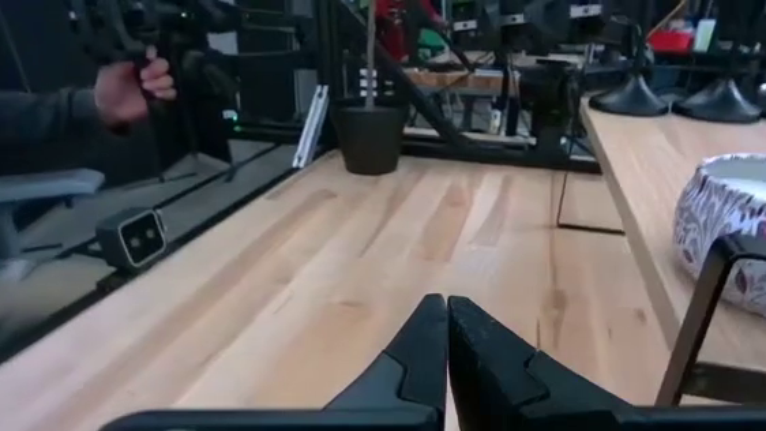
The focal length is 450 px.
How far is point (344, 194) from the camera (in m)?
0.60
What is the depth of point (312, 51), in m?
0.71
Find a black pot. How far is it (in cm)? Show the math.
Pixel: (370, 128)
Endpoints: (369, 109), (369, 175)
Size in the image = 175 − 109 = 66 px
Physical size ≈ 9.6 cm
Distance from the camera = focal length × physical size ÷ size in the image = 450 × 9.6 ÷ 66 = 65.5 cm
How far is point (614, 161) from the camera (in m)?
0.27
